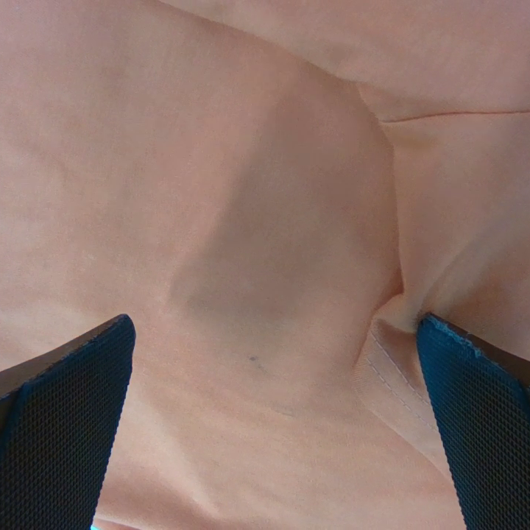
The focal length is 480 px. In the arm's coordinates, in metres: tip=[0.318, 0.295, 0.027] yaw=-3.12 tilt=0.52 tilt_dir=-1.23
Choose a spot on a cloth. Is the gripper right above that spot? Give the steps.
Cloth: pixel (284, 174)
Spot straight below the gripper: (284, 302)
Error right in the image ≈ 0.000 m
Error up in the image ≈ 0.043 m
Image right, in the arm's axes = (cos(yaw), sin(yaw)) = (cos(-3.12), sin(-3.12)) = (-1.000, -0.022)
Image up, in the arm's axes = (-sin(yaw), cos(yaw)) = (0.022, -1.000)
Move = error right × image right + error up × image up = 0.000 × (-1.000, -0.022) + 0.043 × (0.022, -1.000) = (0.001, -0.043) m
Goal = tip + move = (0.318, 0.295) + (0.001, -0.043) = (0.319, 0.252) m
Distance to move = √(0.001² + (-0.043)²) = 0.043 m
Lined up (within 0.02 m)? 0.043 ≥ 0.02, so no
